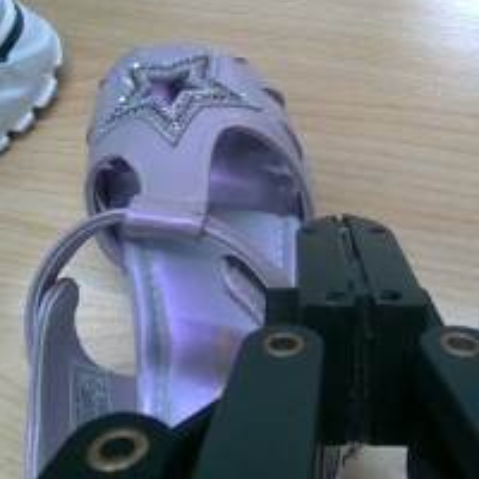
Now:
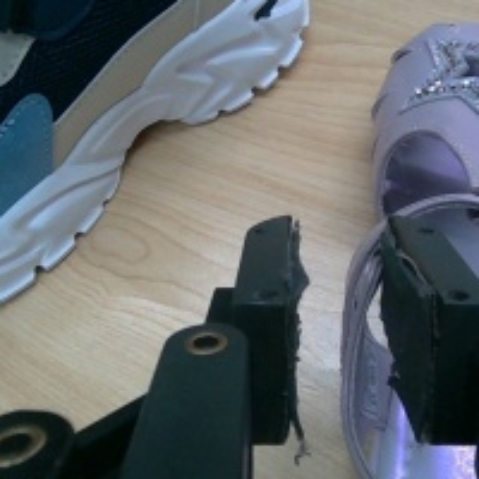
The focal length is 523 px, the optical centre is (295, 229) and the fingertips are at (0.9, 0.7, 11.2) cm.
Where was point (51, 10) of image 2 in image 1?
out of view
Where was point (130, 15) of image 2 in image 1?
out of view
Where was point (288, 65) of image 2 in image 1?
[45, 105]
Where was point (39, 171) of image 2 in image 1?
out of view
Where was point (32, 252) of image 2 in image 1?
out of view
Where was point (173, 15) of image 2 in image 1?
out of view
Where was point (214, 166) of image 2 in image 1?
out of view
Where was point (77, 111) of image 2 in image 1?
out of view
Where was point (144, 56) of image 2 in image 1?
out of view
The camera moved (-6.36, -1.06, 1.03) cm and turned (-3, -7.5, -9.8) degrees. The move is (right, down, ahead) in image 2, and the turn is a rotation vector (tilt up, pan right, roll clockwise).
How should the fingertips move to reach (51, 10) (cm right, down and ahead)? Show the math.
Same point in image 1: out of view, so can't triangulate
Estimated depth ≈ 14.6 cm
Right of the camera = (x - centre x) × depth / focal length = (51 - 295) × 14.6 / 523 = -6.8 cm
Down from the camera = (y - centre y) × depth / focal length = (10 - 229) × 14.6 / 523 = -6.1 cm
From the fingertips = (right, down, depth) - fingertips = (-6.8, -6.1, 14.6) - (0.9, 0.7, 11.2) = (-7.7, -6.8, 3.4) cm
Would the fingertips close on that exact spot? no
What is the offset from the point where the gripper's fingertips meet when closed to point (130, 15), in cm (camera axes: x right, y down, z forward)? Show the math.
Same point in image 1: out of view, so can't triangulate
Estimated depth ≈ 16.2 cm
Right of the camera = (x - centre x) × depth / focal length = (130 - 295) × 16.2 / 523 = -5.1 cm
Down from the camera = (y - centre y) × depth / focal length = (15 - 229) × 16.2 / 523 = -6.6 cm
From the fingertips = (right, down, depth) - fingertips = (-5.1, -6.6, 16.2) - (0.9, 0.7, 11.2) = (-6.0, -7.3, 5.0) cm
Would the fingertips close on that exact spot? no
